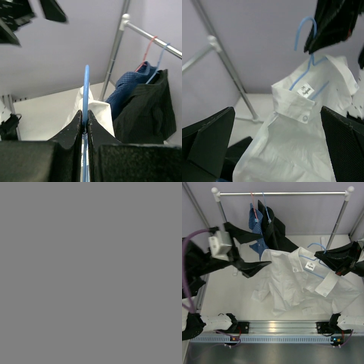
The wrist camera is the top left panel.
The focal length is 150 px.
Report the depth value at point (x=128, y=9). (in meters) 0.906 meters.
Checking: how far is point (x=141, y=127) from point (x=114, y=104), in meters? 0.361 meters.
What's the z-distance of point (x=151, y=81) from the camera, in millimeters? 529 millimeters.
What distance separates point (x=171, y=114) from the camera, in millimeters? 775 millimeters.
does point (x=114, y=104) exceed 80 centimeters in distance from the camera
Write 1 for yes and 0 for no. 0
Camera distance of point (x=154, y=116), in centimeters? 77.2 centimeters.
